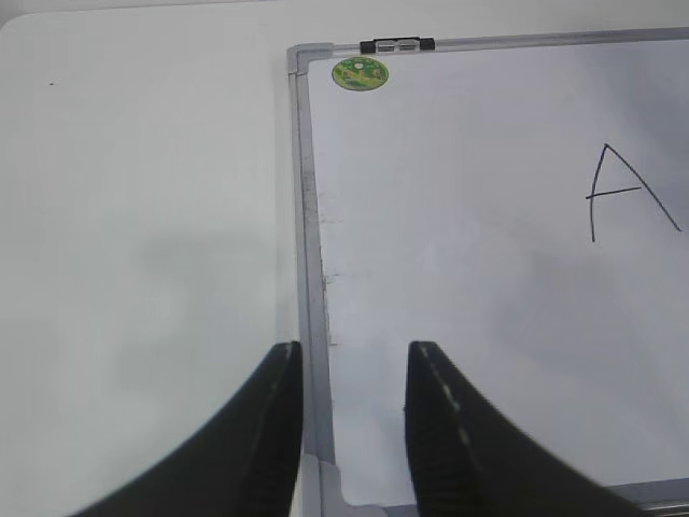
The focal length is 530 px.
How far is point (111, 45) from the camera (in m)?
0.560
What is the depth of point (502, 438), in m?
0.079
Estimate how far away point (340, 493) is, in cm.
28.5
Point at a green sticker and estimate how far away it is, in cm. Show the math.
Location: (360, 74)
Opposite edges: (333, 74), (388, 74)
Size in the image = 388 - 333 = 55 px
Physical size ~ 5.4 cm
Distance from the camera = focal length * physical size / size in the image = 530 * 5.4 / 55 = 52.0 cm
